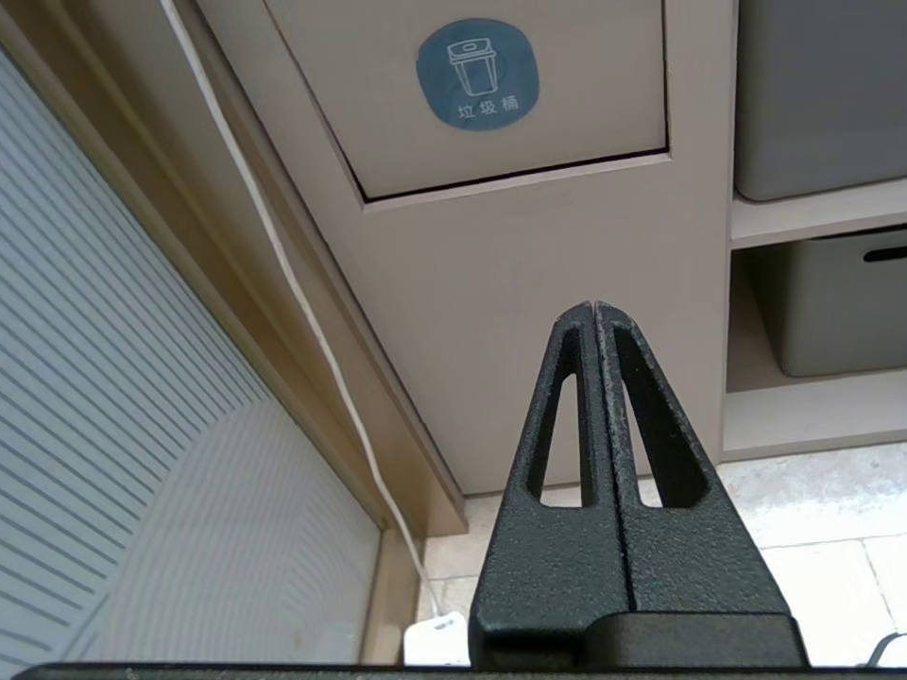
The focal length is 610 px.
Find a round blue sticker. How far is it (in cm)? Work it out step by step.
Location: (478, 74)
Opposite edges: (421, 88), (534, 60)
Apparent size = sqrt((534 - 421)**2 + (88 - 60)**2) = 116 px
Actual size ~ 10.3 cm
Distance = focal length * actual size / apparent size = 610 * 10.3 / 116 = 54.2 cm
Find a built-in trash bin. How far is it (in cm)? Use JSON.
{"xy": [856, 291], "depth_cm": 85.4}
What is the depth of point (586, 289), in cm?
70.1
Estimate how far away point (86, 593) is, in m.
0.44
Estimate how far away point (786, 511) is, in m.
0.92
